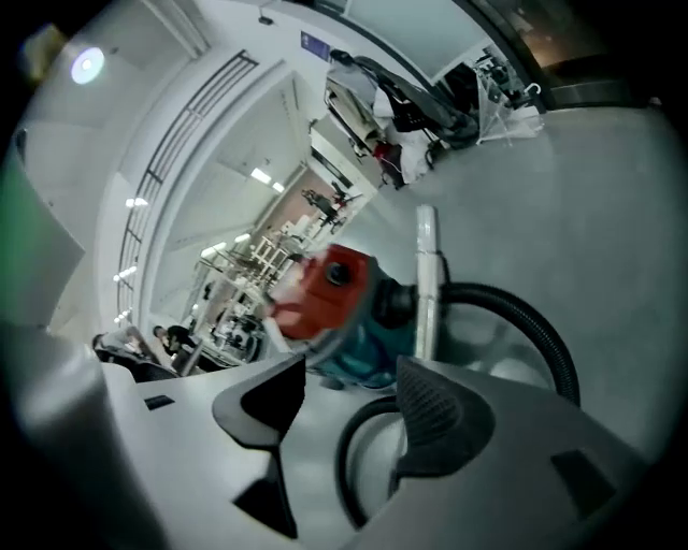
From the viewpoint of this photo, pixel (331, 248) is 31.3 centimeters away.
Seen from the camera, pixel (338, 304) lies at a depth of 27.2 centimeters.
From the viewpoint of this photo, pixel (309, 288) is 27.1 centimeters away.
